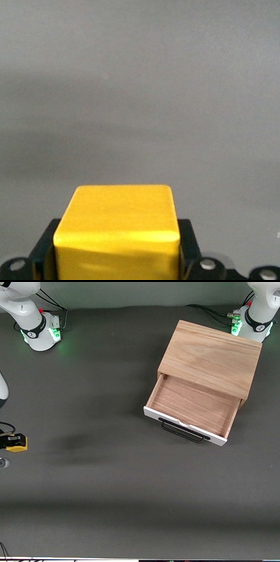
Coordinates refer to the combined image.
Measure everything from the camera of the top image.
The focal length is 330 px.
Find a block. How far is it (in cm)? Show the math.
Pixel: (116, 246)
Endpoints: (55, 255), (180, 255)
Apparent size = 180 - 55 = 125 px
Actual size ≈ 4.9 cm
Distance = focal length × actual size / apparent size = 330 × 4.9 / 125 = 12.9 cm
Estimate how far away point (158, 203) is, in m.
0.151
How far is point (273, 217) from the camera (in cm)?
41.3
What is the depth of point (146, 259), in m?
0.126
